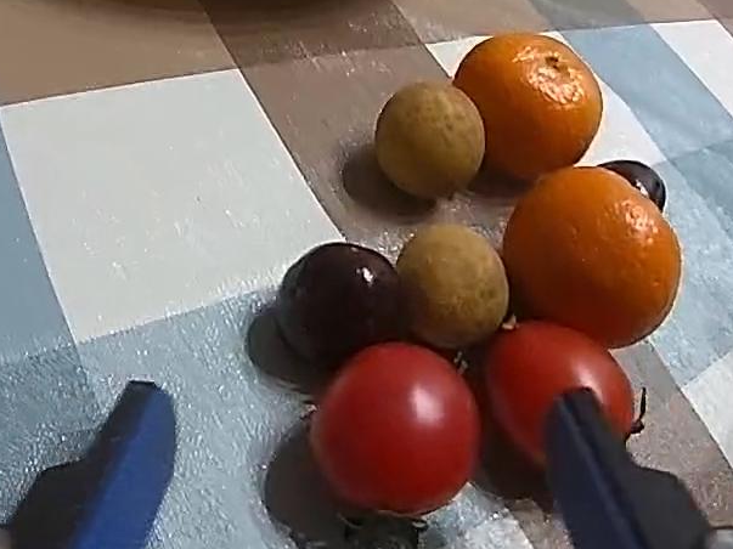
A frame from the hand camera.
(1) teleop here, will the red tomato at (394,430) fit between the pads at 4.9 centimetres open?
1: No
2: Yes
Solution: 2
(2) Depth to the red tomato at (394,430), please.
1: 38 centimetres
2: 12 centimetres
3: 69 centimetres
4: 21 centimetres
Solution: 2
